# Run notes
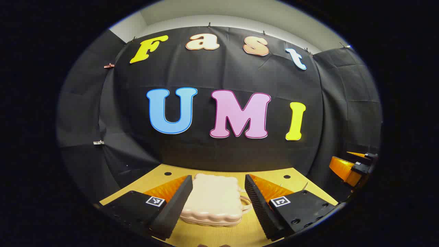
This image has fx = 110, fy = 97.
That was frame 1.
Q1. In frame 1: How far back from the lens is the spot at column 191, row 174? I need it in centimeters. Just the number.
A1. 67.0

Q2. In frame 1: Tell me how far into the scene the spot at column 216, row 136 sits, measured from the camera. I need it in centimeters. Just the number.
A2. 63.8

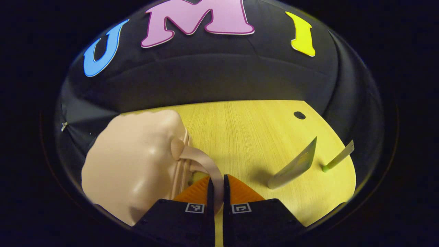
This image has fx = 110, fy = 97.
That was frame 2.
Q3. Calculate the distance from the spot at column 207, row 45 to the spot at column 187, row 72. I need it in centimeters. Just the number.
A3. 12.5

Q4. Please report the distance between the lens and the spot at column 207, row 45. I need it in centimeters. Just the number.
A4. 24.4

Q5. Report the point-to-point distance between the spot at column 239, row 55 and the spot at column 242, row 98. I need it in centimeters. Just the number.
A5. 19.2

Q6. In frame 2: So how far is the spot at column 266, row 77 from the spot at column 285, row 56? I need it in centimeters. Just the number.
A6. 12.4

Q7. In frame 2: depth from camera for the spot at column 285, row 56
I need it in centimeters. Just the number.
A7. 26.4

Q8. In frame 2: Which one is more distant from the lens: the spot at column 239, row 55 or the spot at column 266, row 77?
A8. spot at column 266, row 77

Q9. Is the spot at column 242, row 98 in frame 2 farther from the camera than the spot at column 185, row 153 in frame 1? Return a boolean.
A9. False

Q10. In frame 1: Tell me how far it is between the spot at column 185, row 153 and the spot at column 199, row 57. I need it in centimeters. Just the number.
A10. 74.6

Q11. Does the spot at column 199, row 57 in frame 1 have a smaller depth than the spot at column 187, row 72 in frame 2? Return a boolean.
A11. False

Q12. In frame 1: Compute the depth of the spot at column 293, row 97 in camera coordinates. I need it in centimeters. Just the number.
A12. 61.1

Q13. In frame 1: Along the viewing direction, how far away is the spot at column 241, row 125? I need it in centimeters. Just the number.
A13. 61.8

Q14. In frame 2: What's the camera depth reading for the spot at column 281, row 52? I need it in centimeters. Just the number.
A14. 25.2

